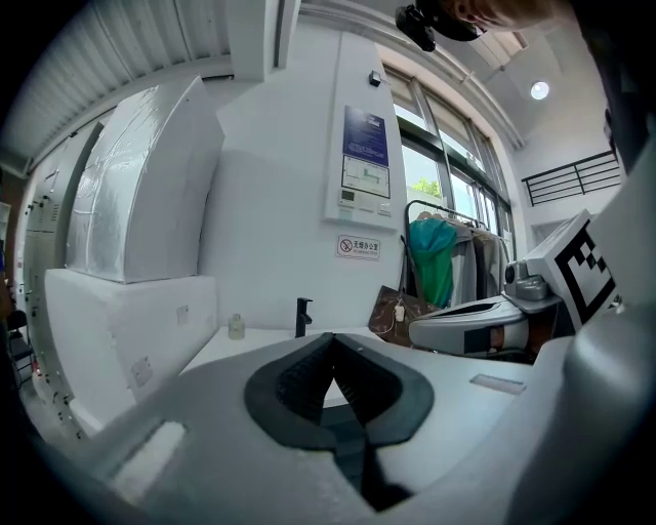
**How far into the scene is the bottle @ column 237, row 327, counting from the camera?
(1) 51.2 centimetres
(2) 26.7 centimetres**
(1) 51.2 centimetres

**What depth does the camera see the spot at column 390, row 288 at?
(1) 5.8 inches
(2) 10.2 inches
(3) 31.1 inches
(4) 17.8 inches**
(3) 31.1 inches

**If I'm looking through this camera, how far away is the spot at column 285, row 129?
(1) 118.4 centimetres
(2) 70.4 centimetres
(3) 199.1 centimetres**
(2) 70.4 centimetres

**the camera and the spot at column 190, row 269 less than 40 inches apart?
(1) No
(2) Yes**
(2) Yes

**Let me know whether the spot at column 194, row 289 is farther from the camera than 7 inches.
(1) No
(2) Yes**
(2) Yes

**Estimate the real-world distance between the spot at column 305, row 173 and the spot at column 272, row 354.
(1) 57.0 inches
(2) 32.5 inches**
(2) 32.5 inches

